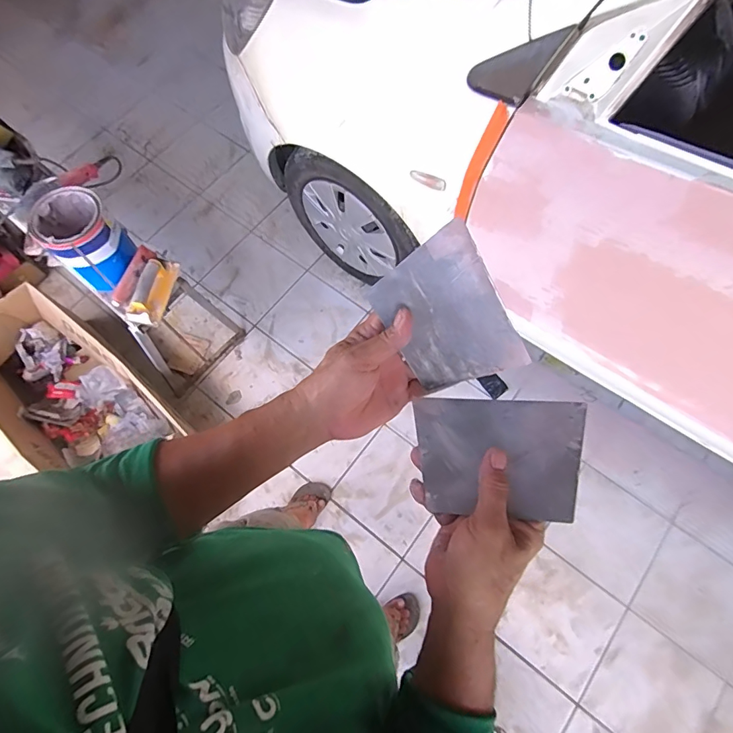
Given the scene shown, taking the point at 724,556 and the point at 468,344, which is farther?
the point at 724,556

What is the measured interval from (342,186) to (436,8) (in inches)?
21.63

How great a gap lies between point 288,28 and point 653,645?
1895 mm

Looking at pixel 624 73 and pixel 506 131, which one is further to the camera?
pixel 506 131

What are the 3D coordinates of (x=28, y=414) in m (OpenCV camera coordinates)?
(-1.068, 0.151, 1.392)

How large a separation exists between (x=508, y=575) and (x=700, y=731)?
1441 millimetres

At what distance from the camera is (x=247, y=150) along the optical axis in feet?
6.499

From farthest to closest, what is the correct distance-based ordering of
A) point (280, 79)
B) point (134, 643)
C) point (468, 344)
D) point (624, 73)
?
point (280, 79)
point (624, 73)
point (468, 344)
point (134, 643)

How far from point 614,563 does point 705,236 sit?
3.345 feet

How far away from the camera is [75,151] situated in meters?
2.063

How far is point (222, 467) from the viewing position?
1.271 feet

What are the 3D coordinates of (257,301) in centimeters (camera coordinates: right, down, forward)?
(-41.9, -24.9, 168.6)

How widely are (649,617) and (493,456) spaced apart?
1.356m

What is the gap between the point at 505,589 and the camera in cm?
31.9

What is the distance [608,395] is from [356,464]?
88.9 centimetres

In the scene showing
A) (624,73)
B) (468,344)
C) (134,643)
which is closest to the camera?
(134,643)

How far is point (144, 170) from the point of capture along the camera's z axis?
6.458 feet

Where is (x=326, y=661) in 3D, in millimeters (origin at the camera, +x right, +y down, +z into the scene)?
(-29, 212, 316)

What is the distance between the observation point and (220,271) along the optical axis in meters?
1.752

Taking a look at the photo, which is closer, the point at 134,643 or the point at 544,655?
the point at 134,643

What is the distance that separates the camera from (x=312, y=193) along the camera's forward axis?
1421mm

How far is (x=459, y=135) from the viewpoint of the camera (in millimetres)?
885

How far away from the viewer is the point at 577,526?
134.5 cm
